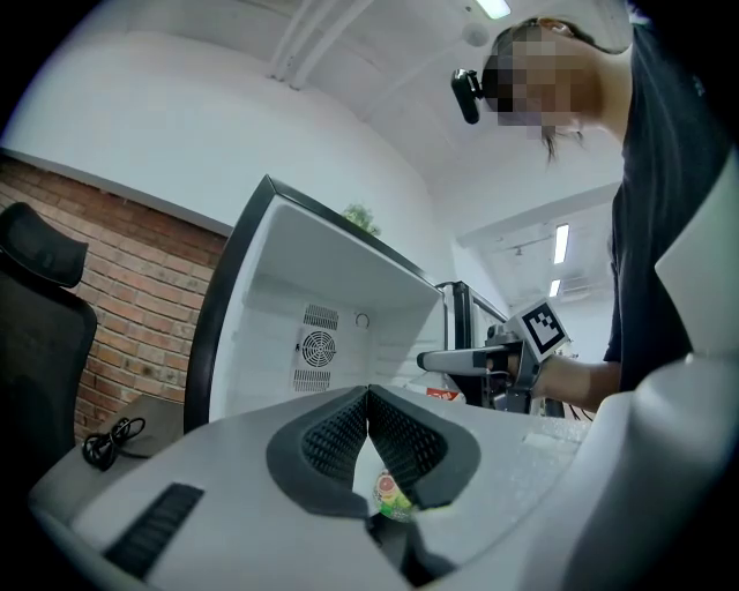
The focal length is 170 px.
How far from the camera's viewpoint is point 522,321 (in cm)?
16.8

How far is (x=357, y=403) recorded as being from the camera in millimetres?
88

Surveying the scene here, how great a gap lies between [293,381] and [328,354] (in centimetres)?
10.1

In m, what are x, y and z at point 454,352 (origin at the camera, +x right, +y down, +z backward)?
(0.103, 0.070, -0.193)

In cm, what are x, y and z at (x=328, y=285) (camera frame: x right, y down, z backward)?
(-8.6, -2.0, -36.6)

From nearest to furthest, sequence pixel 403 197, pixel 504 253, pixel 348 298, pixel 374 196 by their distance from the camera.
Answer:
pixel 348 298
pixel 374 196
pixel 403 197
pixel 504 253

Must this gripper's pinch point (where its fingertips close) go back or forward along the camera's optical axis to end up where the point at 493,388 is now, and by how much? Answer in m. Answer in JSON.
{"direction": "forward", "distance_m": 0.081}

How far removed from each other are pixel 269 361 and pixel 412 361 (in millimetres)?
319

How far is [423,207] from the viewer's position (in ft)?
5.670

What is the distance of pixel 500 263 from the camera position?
122.69 inches

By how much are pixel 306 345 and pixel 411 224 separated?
1.421m

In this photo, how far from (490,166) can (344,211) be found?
6.309ft

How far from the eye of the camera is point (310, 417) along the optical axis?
64 millimetres

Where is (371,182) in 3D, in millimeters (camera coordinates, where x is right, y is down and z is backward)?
(17, -869, -1215)

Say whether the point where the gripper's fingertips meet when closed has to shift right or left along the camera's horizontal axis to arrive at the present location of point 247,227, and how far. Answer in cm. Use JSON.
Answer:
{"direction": "left", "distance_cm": 12.9}

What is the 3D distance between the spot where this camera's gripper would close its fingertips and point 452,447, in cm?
6.9

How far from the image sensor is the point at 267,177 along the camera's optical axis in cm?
16.7

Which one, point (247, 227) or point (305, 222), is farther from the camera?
point (305, 222)

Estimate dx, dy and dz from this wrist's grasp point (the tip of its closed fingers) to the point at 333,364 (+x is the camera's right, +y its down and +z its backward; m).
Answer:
(-0.097, 0.119, -0.302)

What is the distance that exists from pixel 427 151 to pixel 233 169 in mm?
2008

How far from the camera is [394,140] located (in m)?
1.564

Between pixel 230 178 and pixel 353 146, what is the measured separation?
42.12 inches

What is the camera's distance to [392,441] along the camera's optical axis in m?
0.075

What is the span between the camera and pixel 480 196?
1417mm

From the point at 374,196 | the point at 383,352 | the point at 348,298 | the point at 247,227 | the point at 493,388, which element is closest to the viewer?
the point at 247,227

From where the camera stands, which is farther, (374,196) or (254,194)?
(374,196)

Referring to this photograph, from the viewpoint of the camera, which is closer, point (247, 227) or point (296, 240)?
point (247, 227)
